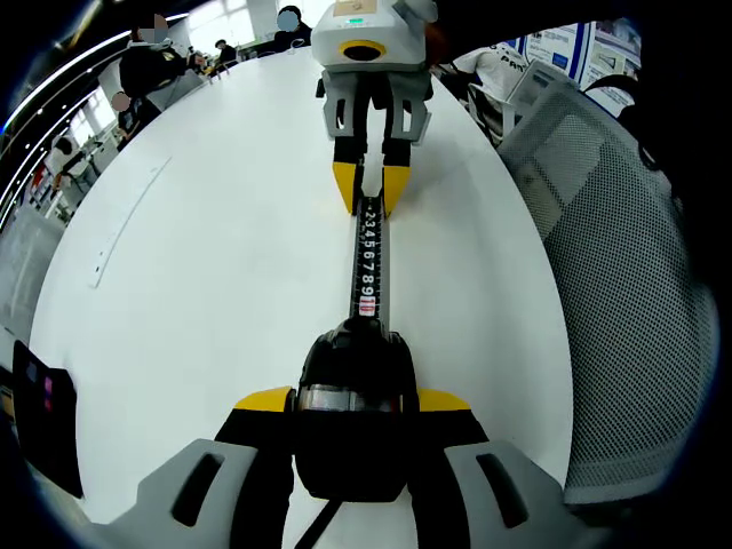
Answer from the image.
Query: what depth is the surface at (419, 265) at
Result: 196 millimeters
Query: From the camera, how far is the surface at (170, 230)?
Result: 231 millimeters
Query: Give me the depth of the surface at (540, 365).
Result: 151 millimeters
